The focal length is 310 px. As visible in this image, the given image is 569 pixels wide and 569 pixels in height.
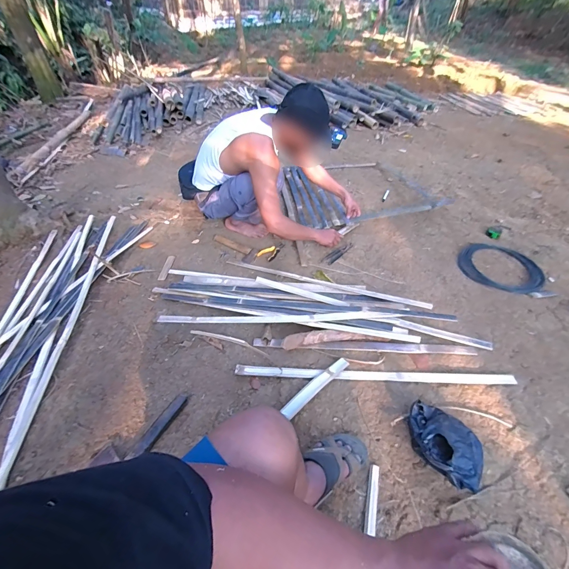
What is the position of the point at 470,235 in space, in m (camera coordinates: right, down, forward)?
(0.982, -0.259, 1.621)

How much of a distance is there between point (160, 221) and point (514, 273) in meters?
1.803

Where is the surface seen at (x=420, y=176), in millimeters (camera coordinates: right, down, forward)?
(1008, -799, 2275)

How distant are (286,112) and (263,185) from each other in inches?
11.39

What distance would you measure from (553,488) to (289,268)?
1.081m

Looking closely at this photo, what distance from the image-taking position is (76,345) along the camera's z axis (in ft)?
3.511

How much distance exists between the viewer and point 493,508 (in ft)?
2.445

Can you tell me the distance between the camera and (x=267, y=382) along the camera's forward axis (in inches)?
38.89

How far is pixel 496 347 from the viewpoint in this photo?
43.57 inches

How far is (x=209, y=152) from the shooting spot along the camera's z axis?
134.1 cm

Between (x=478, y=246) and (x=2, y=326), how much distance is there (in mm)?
2069

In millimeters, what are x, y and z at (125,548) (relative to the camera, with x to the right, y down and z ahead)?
(-100, 166, 194)

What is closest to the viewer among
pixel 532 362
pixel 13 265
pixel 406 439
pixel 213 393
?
pixel 406 439

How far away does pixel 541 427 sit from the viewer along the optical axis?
0.900 metres

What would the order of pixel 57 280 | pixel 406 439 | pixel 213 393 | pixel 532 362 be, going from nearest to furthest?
pixel 406 439 < pixel 213 393 < pixel 532 362 < pixel 57 280

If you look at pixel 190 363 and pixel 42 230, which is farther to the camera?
pixel 42 230

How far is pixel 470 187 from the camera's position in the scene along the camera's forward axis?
222.9 cm

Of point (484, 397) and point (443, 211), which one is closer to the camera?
point (484, 397)

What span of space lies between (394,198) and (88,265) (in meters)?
1.726

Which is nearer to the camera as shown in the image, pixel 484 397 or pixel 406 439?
pixel 406 439

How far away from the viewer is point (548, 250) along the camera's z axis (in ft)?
5.159

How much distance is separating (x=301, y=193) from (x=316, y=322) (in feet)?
3.498

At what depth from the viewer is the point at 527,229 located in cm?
174.1
